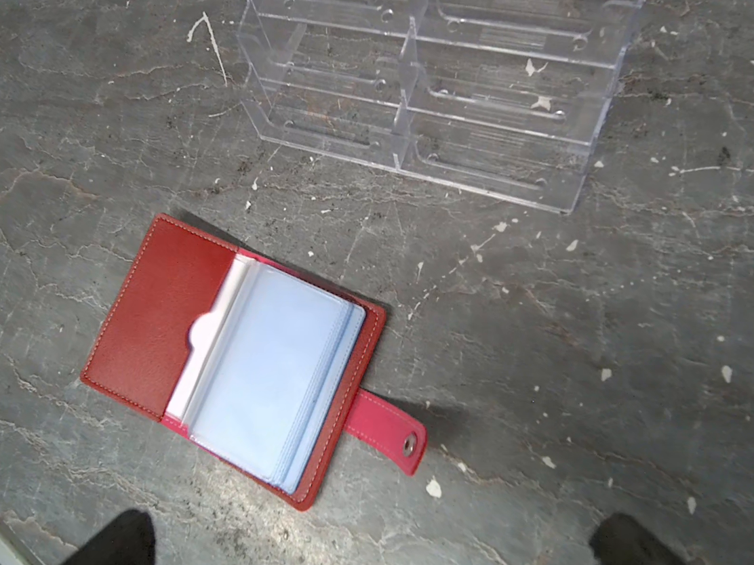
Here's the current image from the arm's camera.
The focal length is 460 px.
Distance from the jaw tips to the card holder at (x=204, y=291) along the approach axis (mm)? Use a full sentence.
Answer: The axial distance from the jaws to the card holder at (x=204, y=291) is 176 millimetres.
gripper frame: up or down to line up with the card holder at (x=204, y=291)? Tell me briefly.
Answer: The gripper should go down.
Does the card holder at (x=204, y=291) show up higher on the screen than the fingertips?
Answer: Yes.
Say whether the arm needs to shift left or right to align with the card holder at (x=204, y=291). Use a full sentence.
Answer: Relative to my fingers, the card holder at (x=204, y=291) is on my left.
